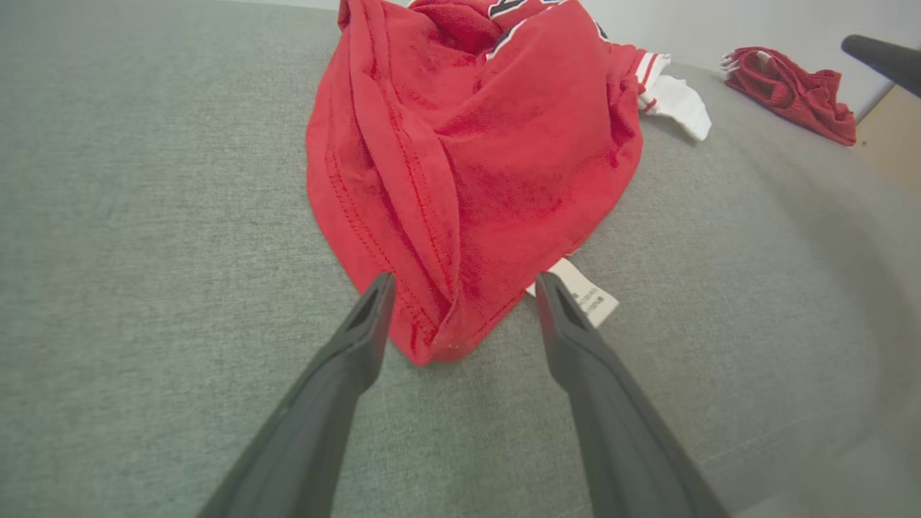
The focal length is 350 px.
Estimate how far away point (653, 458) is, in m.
0.05
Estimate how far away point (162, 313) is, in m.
0.11
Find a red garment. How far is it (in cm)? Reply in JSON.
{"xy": [475, 141], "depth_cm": 16.8}
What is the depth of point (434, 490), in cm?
10.5
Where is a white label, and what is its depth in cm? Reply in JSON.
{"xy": [596, 301], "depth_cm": 14.3}
